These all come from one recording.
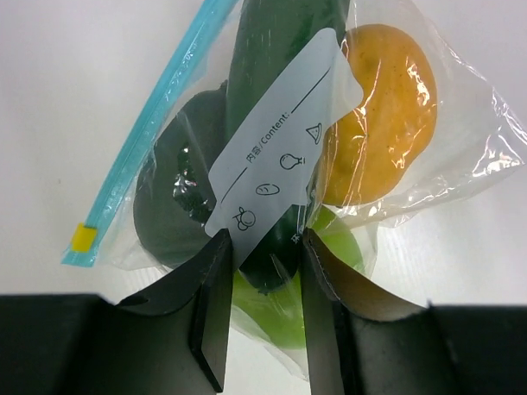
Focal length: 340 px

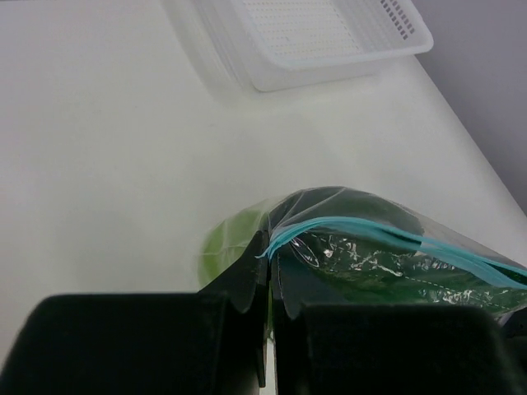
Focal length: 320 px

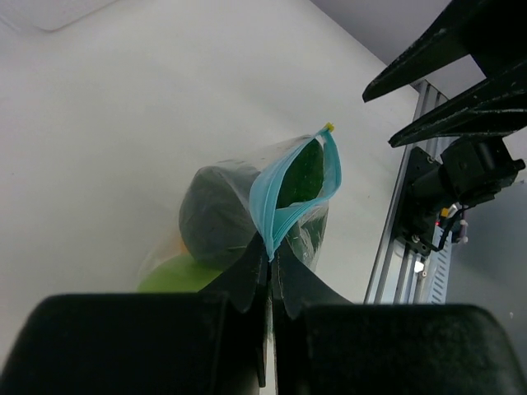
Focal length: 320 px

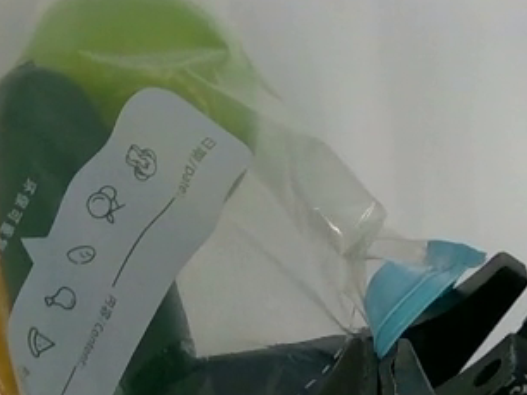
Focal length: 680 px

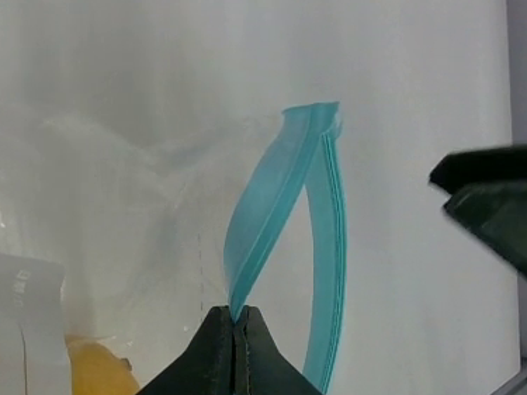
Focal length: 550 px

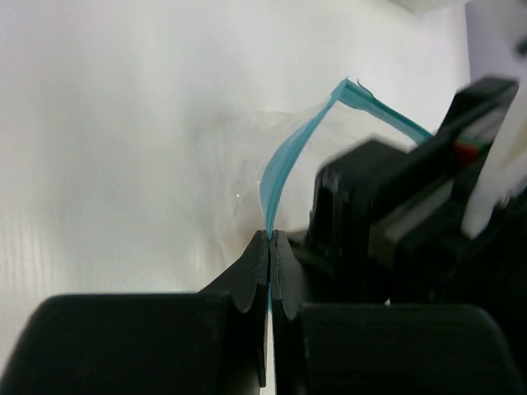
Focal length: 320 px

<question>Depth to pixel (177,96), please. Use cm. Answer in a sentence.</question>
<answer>The camera is 26.8 cm from pixel (177,96).</answer>
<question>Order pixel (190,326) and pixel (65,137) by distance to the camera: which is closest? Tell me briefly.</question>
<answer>pixel (190,326)</answer>
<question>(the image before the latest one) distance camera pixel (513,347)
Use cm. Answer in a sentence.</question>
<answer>It's roughly 65.9 cm from the lens.</answer>
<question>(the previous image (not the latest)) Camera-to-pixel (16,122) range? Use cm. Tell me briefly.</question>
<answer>25.5 cm or so.</answer>
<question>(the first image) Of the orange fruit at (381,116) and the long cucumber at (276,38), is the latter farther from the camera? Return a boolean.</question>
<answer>False</answer>
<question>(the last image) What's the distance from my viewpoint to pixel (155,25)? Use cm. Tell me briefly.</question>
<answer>Roughly 26.1 cm.</answer>
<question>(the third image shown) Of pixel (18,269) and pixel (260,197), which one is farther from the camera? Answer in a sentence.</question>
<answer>I think pixel (18,269).</answer>
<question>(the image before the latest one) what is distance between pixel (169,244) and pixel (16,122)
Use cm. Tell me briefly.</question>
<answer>roughly 10.5 cm</answer>
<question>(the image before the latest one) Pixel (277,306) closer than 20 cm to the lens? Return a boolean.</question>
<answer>False</answer>
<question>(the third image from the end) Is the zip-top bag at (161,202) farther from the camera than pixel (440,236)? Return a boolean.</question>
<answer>False</answer>
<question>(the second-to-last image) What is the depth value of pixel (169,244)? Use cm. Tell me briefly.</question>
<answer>Depth: 31.2 cm.</answer>
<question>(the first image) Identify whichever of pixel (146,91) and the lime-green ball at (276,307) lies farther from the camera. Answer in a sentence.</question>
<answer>Pixel (146,91) is deeper.</answer>
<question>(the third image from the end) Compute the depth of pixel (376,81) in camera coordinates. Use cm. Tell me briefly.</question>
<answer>Looks like 39.3 cm.</answer>
